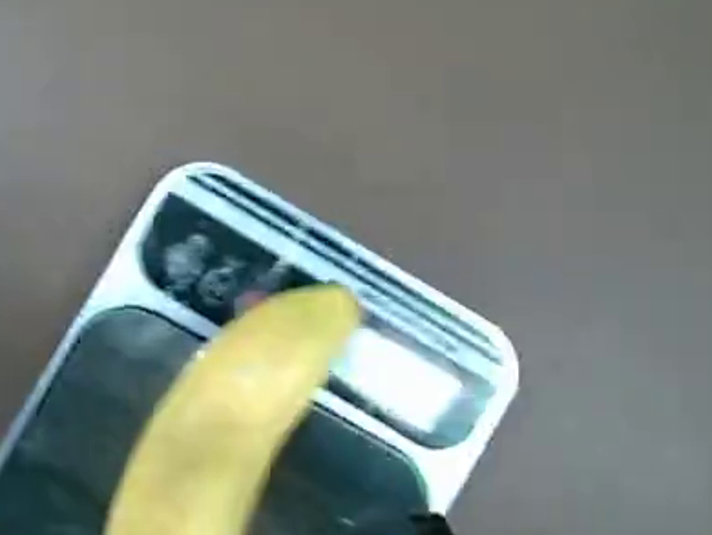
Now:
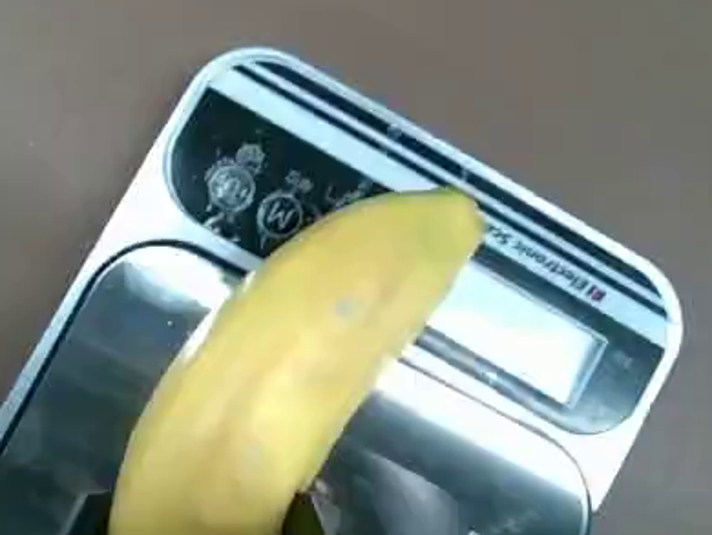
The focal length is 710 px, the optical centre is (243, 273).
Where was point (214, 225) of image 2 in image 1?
[171, 292]
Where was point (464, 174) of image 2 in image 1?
[354, 258]
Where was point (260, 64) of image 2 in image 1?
[207, 175]
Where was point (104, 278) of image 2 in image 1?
[90, 331]
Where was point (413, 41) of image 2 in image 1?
[330, 148]
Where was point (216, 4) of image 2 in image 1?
[180, 119]
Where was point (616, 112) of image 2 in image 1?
[487, 204]
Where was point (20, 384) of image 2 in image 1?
[29, 405]
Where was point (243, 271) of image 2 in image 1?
[190, 331]
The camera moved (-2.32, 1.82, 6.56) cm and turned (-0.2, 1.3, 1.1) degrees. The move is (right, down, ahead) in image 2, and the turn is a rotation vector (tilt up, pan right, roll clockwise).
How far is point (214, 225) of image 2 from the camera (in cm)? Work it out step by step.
Same point in image 1: (171, 292)
Lens distortion: small
Without the rotation = (171, 292) rotated by (0.2, -1.3, -1.1) degrees = (155, 291)
Parallax in y = 291 - 225 = 66 px
Pixels from centre = 291 - 273 = 18 px
Depth = (focal length · move down - pixels from centre · move ahead) / parallax = (710 · 1.82 - 18 · 6.56) / 66 = (1292.2 - 118.08) / 66 = 1174.12 / 66 = 17.8 cm
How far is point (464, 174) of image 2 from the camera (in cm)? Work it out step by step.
Same point in image 1: (354, 258)
Lens distortion: small
Without the rotation = (354, 258) rotated by (0.2, -1.3, -1.1) degrees = (337, 254)
Parallax in x = 337 - 464 = -127 px
Pixels from centre = 337 - 243 = 94 px
Depth = (focal length · move right - pixels from centre · move ahead) / parallax = (710 · (-2.32) - 94 · 6.56) / (-127) = (-1647.2 - 616.64) / (-127) = -2263.84 / (-127) = 17.8 cm
